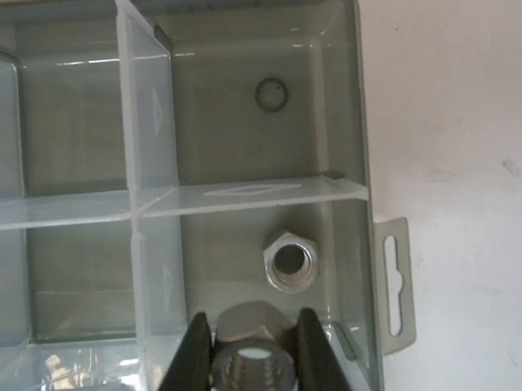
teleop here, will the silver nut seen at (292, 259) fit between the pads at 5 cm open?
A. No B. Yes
B
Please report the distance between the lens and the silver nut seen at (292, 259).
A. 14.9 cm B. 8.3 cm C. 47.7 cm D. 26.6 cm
A
